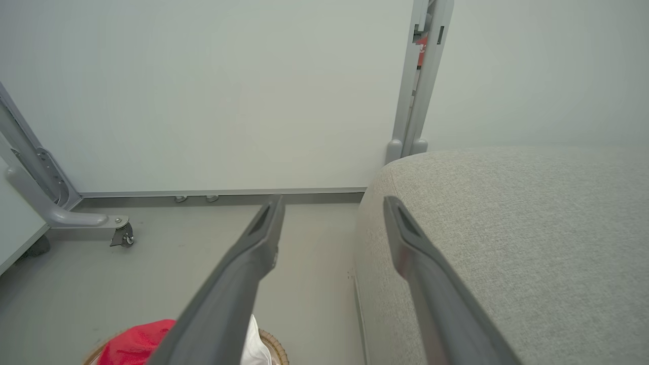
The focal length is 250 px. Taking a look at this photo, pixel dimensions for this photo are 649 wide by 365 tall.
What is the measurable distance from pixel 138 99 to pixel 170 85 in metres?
0.090

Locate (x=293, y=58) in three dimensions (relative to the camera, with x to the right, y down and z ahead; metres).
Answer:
(-0.070, -0.274, 0.548)

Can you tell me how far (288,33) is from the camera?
0.521 meters

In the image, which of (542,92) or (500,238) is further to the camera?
(542,92)

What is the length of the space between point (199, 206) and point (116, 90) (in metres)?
0.375

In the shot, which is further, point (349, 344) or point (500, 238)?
point (349, 344)

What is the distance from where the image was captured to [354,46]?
1.773ft

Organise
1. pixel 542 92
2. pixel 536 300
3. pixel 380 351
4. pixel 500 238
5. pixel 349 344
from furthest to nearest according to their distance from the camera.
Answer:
pixel 542 92
pixel 349 344
pixel 380 351
pixel 500 238
pixel 536 300

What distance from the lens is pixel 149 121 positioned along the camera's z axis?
607 mm

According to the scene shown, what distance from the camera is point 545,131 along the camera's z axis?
0.648 meters

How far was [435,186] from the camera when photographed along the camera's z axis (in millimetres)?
318

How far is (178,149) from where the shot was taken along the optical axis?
2.141 feet

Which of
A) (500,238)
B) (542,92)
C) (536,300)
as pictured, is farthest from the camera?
(542,92)

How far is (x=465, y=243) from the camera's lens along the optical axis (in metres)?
0.243

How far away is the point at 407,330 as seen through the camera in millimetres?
232

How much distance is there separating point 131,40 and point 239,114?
10.48 inches

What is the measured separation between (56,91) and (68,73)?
0.212 feet

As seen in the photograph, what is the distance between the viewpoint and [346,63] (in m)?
0.557

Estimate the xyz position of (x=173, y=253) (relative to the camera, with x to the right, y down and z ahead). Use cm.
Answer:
(-39.0, 18.5, 63.0)

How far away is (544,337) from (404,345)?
0.115 meters

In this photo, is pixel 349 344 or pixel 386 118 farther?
pixel 386 118

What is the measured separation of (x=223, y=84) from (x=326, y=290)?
523 mm

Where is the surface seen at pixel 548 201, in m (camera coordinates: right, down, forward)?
(0.246, 0.022, 0.266)
